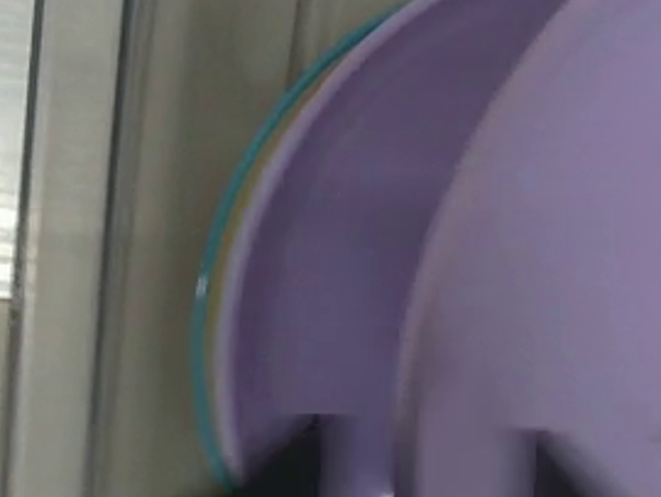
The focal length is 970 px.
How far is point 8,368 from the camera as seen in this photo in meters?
0.268

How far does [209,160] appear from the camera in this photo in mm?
275

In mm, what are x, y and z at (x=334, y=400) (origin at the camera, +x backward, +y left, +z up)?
(-229, -1, -36)

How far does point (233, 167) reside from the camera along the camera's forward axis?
276 millimetres

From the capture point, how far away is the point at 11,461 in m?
0.270

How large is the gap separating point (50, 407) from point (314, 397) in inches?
3.34

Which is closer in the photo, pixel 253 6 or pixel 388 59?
pixel 388 59

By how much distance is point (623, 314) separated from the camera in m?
0.173

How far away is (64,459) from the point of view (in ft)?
0.894

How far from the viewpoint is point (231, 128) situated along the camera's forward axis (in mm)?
275

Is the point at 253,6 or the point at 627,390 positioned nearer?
the point at 627,390

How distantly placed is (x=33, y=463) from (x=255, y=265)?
0.102m

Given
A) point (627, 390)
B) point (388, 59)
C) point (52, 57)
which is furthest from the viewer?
point (52, 57)

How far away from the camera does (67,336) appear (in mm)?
270

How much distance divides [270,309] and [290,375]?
0.054ft

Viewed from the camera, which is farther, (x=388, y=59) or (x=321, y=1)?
(x=321, y=1)

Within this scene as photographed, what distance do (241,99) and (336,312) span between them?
7.7 centimetres

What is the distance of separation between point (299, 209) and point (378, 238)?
2.2 cm

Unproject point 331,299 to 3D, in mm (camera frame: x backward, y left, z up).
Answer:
(-228, -1, -12)

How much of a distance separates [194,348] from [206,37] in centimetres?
8.4

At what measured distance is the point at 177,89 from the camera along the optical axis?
27.2 cm

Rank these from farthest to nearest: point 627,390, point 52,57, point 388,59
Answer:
point 52,57, point 388,59, point 627,390

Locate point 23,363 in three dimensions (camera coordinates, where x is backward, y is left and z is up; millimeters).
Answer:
(-268, 82, -31)
